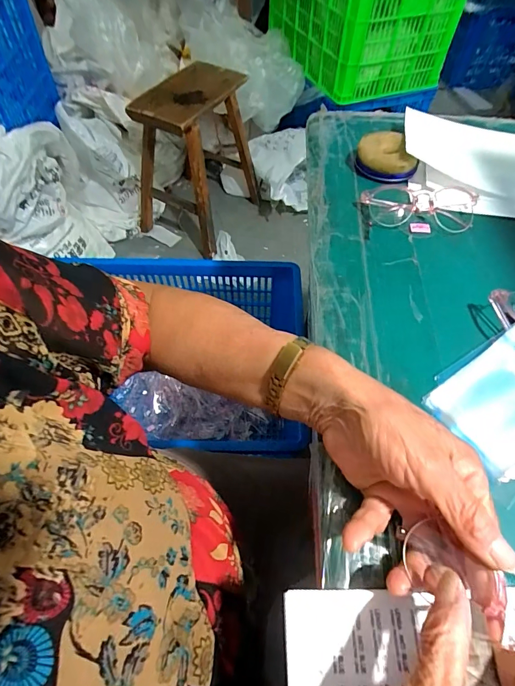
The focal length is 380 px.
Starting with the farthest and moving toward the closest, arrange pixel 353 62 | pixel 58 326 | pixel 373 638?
pixel 353 62 > pixel 58 326 > pixel 373 638

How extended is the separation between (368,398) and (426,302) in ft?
0.59

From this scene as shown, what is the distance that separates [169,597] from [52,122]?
4.329 feet

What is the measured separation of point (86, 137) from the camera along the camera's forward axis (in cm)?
117.1

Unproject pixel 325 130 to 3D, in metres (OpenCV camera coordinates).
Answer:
(0.093, -0.290, 0.513)

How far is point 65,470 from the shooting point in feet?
0.71

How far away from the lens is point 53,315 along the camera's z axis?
0.806ft

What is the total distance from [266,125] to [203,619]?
1.54 metres

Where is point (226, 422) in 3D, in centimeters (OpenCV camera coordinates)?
(-8.5, 21.8, 103.1)

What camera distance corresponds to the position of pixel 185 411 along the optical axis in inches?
40.87

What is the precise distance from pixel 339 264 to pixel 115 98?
127.6cm

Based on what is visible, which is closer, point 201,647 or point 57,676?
point 57,676

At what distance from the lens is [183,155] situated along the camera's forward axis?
1482 millimetres

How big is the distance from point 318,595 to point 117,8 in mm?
1565

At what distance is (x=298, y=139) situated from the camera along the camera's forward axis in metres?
1.34

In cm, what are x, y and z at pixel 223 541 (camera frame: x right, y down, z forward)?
(-3.1, 17.8, 33.8)

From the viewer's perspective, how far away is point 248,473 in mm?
518

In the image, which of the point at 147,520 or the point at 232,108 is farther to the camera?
the point at 232,108

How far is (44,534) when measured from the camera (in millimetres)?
197

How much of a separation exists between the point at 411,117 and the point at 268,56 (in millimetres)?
917

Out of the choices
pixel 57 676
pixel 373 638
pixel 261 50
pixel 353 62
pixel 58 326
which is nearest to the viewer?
pixel 57 676

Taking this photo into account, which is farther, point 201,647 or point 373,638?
point 201,647

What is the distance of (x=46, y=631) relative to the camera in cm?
18.2
